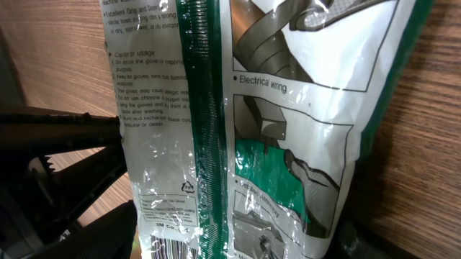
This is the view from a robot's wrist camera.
**Question:** Operator question: how far should I jog the arm left/right and up/down to center on the barcode located at 162,247? Roughly is fine.
**Answer:** 0.04 meters to the left, then 0.05 meters down

**Question:** Is the packet located at 255,79 less than 0.03 meters from where the fingers end?
**Answer:** no

**Question:** How far in front of the end effector tip, along its axis, is the barcode located at 162,247? Roughly is fine.
**Answer:** approx. 0.03 meters

